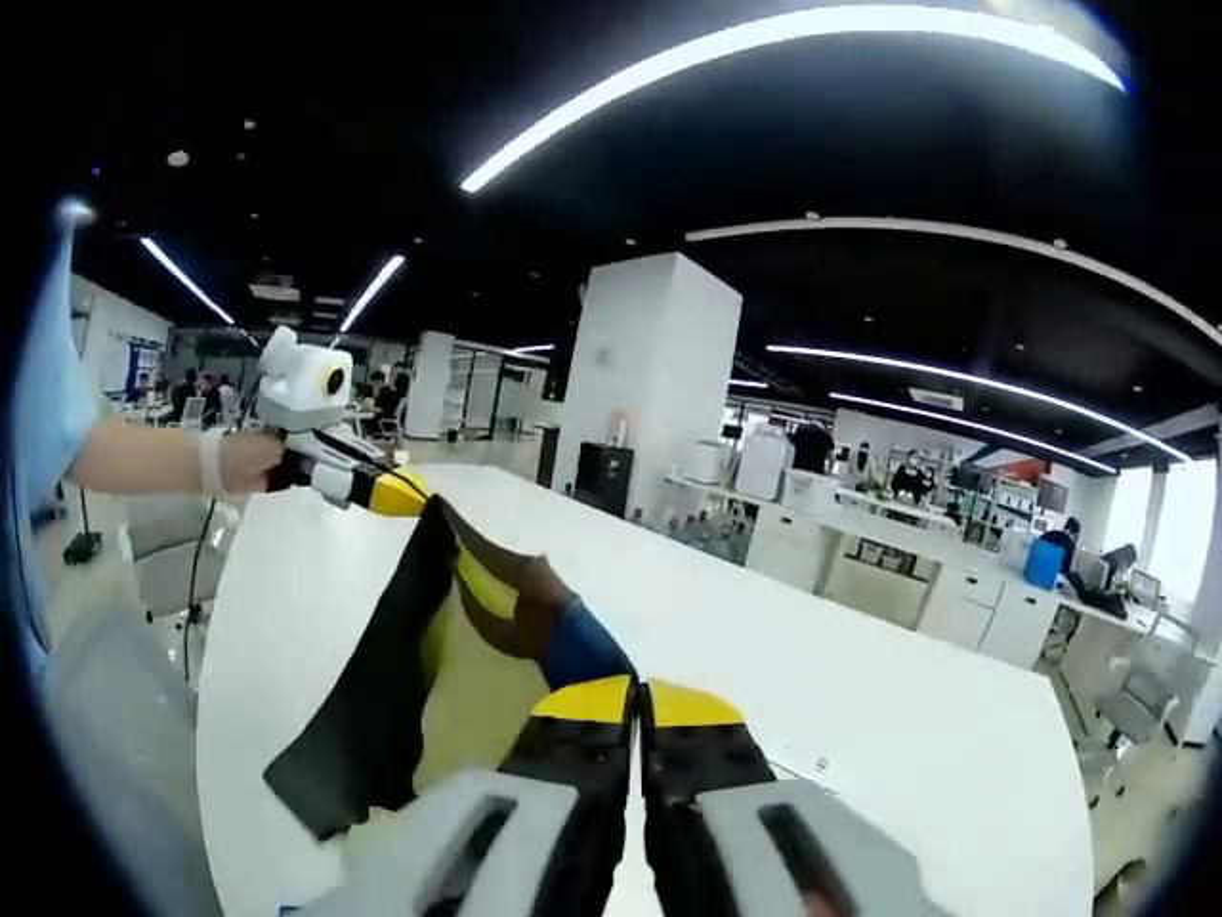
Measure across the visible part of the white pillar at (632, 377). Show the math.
Physical size: about 136.9 cm
Endpoints: (571, 365), (725, 396)
Size in pixels = sqrt((725 - 571)^2 + (396 - 365)^2) = 157 px
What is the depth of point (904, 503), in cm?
460.0
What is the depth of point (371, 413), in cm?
426.2
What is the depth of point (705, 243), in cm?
270.7
